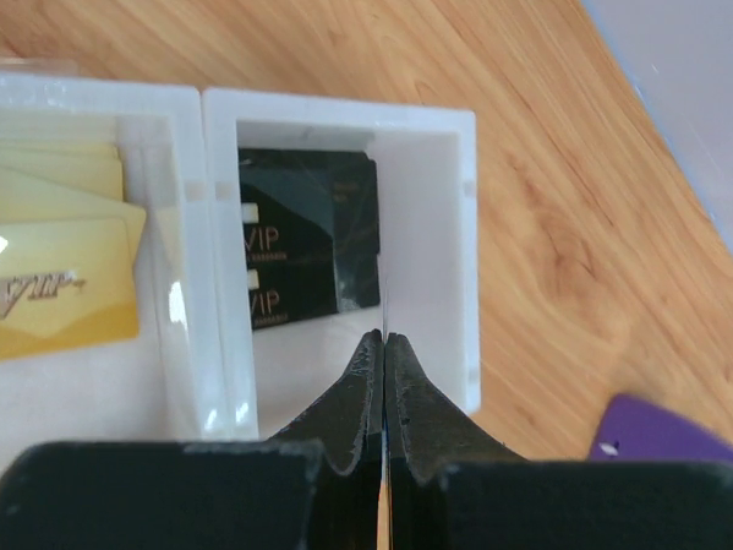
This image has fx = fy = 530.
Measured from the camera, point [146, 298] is 0.244 metres away.
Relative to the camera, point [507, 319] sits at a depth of 0.367 metres.
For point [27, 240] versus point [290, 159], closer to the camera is point [27, 240].
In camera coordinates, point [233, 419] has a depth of 0.200 metres.
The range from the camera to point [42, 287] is 0.222 metres.
